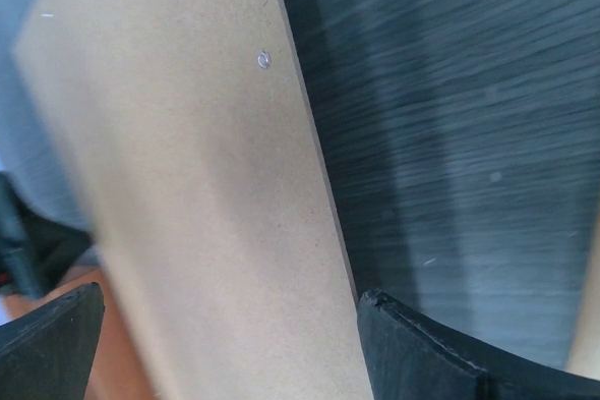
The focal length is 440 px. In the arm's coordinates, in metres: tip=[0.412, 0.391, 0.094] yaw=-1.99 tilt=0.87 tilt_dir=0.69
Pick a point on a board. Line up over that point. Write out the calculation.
Board: at (218, 198)
Where the gripper would land: (350, 228)
Offset right in the picture ≈ -0.081 m
Offset up in the picture ≈ -0.011 m (as if seen from straight overhead; perspective puts the point's pixel above the landing spot)
Picture right, in the arm's axes = (cos(yaw), sin(yaw)) = (cos(-1.99), sin(-1.99)) = (-0.407, -0.913)
Picture up, in the arm's axes = (-sin(yaw), cos(yaw)) = (0.913, -0.407)
Move = offset right × picture right + offset up × picture up = -0.081 × (-0.407, -0.913) + (-0.011) × (0.913, -0.407) = (0.023, 0.078) m
Target = tip + move = (0.412, 0.391) + (0.023, 0.078) = (0.435, 0.469) m
Length of the move = √(0.023² + 0.078²) = 0.081 m
Lined up already (within 0.02 m)? 0.081 ≥ 0.02, so no
